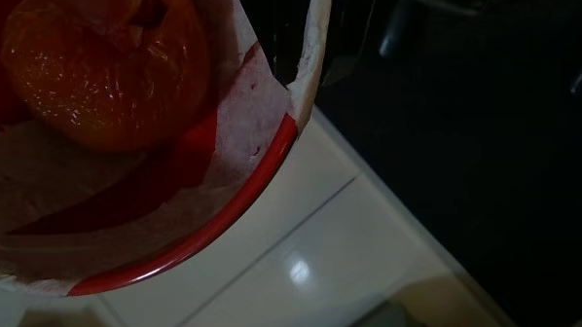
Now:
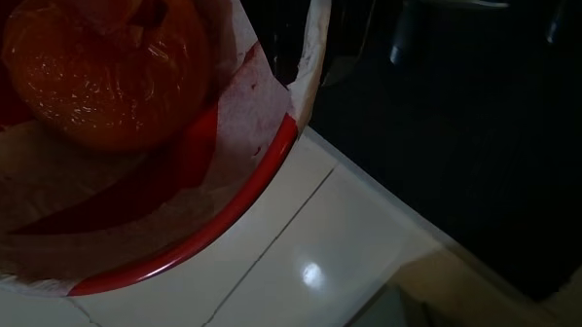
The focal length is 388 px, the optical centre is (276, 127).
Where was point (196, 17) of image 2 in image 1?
moved
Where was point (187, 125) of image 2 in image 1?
moved
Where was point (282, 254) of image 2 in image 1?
[289, 253]
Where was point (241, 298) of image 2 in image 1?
[240, 289]
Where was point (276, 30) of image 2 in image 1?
on the gripper
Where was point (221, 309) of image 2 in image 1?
[217, 298]
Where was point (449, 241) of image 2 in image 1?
[458, 268]
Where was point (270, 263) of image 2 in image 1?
[275, 259]
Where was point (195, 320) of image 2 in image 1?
[189, 304]
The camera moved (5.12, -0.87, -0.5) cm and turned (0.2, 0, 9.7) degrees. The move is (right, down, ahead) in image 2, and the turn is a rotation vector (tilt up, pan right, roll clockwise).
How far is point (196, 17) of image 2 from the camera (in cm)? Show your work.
In image 1: it moved, so can't triangulate
Depth ≈ 17.0 cm
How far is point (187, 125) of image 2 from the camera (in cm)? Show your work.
In image 1: it moved, so can't triangulate
Depth ≈ 18.1 cm
